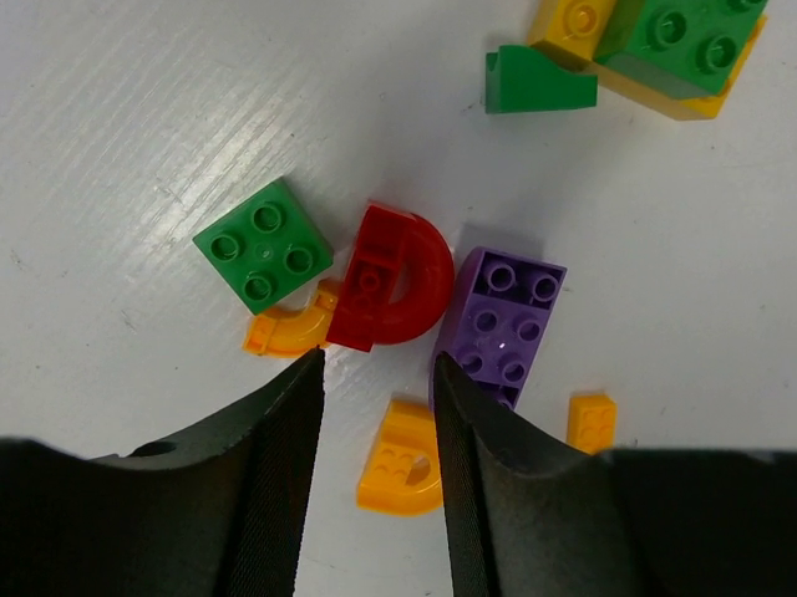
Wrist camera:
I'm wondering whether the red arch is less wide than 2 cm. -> no
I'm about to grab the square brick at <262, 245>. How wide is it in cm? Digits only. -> 3.4
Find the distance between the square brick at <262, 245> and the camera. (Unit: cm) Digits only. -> 15.5
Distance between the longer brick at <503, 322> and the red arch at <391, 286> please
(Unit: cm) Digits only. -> 4.2
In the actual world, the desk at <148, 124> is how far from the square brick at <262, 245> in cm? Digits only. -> 5.4
